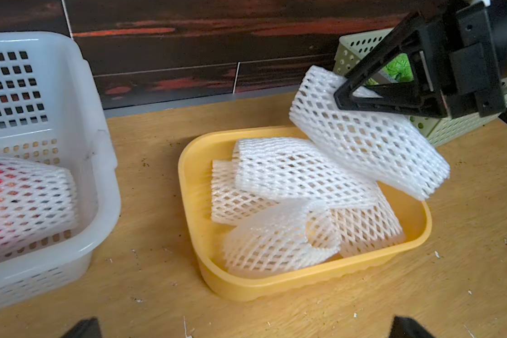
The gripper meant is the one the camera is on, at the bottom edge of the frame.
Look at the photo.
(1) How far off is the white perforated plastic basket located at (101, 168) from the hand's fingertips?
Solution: 6.9 inches
